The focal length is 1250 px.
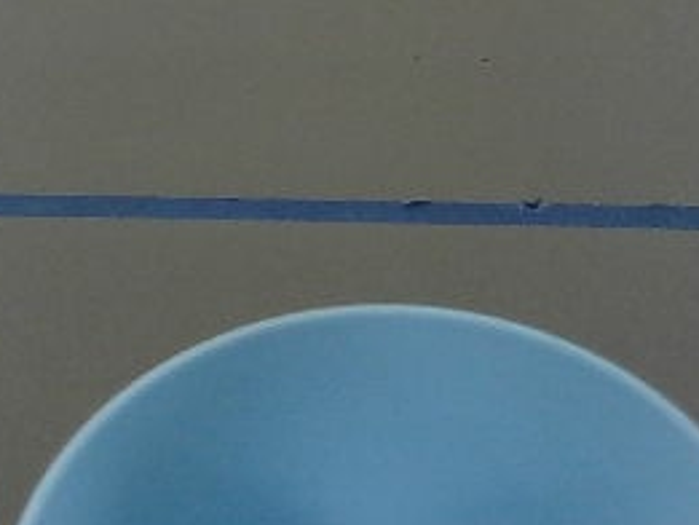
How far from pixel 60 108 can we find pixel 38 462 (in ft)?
0.464

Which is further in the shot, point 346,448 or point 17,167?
point 17,167

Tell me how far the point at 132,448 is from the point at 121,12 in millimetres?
294

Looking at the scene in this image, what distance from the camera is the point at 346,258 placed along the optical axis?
0.306 meters

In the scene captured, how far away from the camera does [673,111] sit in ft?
1.178

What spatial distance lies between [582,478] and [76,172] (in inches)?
8.51

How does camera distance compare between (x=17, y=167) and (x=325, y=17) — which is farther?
(x=325, y=17)

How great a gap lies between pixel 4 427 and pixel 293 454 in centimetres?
12.0

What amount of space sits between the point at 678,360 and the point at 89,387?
12.8 centimetres

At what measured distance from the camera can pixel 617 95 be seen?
0.366m

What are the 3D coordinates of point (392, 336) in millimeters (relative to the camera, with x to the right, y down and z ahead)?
(5, 9, 155)

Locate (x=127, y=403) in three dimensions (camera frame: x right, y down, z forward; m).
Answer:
(-0.025, 0.016, 0.143)

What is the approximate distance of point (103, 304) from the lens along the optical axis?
0.962 feet

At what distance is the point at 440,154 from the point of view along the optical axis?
0.343 metres

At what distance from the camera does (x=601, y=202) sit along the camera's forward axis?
0.323 meters

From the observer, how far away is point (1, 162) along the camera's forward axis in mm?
341

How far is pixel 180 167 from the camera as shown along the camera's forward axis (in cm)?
33.9

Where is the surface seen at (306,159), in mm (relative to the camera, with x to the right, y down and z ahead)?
(-12, -28, 341)

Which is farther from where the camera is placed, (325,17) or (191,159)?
(325,17)

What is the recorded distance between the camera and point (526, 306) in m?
0.291

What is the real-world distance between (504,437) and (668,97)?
0.754 ft

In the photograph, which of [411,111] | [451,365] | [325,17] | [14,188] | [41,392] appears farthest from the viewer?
[325,17]

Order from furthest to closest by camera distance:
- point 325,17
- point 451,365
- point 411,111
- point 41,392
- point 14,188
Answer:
point 325,17 → point 411,111 → point 14,188 → point 41,392 → point 451,365
